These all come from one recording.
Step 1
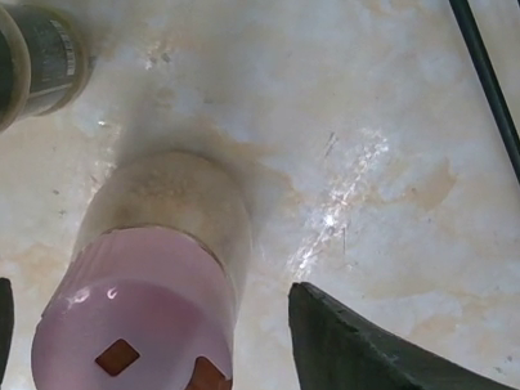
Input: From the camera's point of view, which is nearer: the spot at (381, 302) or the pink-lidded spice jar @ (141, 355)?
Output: The pink-lidded spice jar @ (141, 355).
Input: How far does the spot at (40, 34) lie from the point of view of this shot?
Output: 156 millimetres.
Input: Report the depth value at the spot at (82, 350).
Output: 118 millimetres.
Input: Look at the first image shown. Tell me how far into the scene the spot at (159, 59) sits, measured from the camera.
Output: 208 millimetres.
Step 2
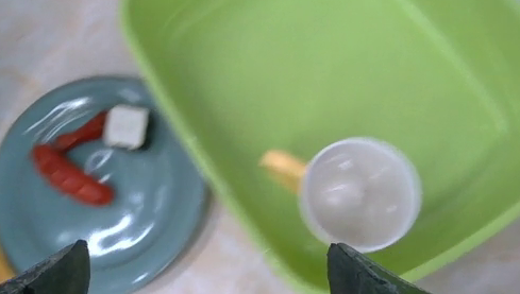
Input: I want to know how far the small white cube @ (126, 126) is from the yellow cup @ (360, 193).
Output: 224 millimetres.
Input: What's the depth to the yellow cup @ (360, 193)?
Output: 342 millimetres.
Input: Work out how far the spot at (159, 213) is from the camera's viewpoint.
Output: 426 millimetres.
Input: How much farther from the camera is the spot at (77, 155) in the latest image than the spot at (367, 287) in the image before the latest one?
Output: 211 millimetres.
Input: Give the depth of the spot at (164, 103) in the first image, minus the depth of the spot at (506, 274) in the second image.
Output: -193 millimetres.
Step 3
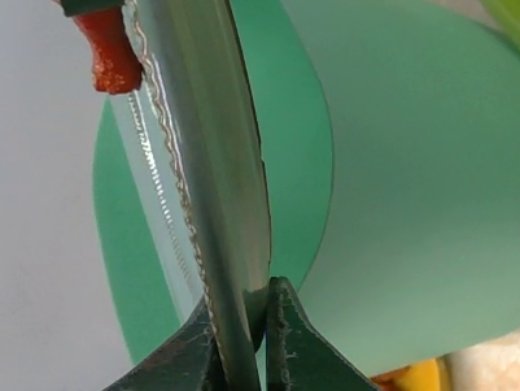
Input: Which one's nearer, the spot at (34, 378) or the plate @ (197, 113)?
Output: The plate @ (197, 113).
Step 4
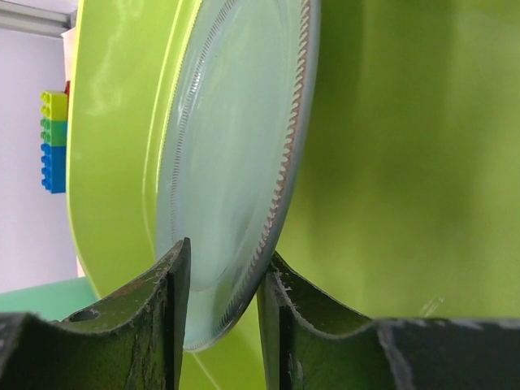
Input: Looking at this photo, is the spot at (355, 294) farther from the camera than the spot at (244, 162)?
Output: Yes.
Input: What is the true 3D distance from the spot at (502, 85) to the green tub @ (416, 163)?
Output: 42 millimetres.
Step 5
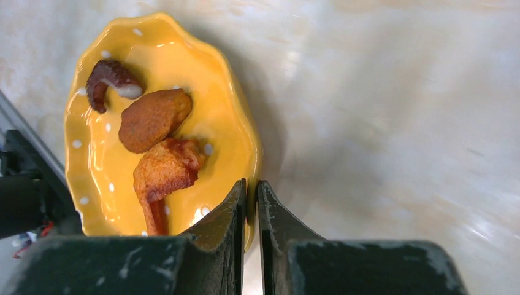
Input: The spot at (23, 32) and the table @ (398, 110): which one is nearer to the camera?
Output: The table @ (398, 110).
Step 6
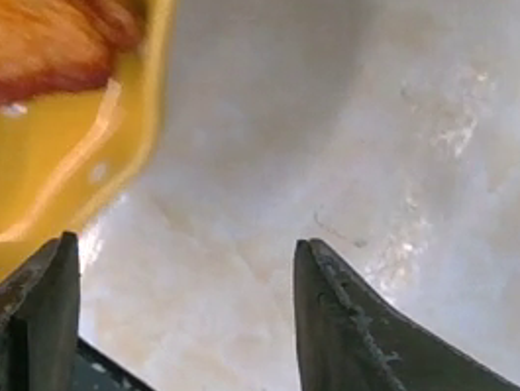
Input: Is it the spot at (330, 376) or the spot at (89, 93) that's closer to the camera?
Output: The spot at (330, 376).
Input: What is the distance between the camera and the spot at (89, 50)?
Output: 200 millimetres.
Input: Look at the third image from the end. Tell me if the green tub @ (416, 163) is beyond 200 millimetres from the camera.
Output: No.
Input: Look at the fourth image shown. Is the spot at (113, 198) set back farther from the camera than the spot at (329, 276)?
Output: Yes.
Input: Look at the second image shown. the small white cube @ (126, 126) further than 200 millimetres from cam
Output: Yes.
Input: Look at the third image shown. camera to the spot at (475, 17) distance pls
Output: 426 millimetres.
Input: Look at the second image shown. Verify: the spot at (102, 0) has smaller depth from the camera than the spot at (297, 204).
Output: No.
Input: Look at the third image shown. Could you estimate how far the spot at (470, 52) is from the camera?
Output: 260 millimetres.
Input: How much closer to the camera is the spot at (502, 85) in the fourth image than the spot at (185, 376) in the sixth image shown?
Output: 198 millimetres.
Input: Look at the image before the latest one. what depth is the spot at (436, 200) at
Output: 119 millimetres.
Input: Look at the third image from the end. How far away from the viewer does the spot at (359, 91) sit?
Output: 179 millimetres.
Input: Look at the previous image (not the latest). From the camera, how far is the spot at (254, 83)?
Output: 159 millimetres.
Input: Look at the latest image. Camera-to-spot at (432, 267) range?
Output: 299 millimetres.
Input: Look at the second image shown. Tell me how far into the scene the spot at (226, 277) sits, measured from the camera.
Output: 416 millimetres.
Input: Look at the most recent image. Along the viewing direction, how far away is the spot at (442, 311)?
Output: 299 millimetres.
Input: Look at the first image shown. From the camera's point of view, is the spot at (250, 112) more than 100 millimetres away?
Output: Yes.
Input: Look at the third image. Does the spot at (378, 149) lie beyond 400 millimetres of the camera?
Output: No.
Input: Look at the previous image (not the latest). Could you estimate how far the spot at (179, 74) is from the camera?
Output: 174 millimetres.
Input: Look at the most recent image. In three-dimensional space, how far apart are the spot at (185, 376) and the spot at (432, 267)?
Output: 106 millimetres.
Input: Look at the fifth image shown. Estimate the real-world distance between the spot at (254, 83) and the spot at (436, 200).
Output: 112 millimetres.
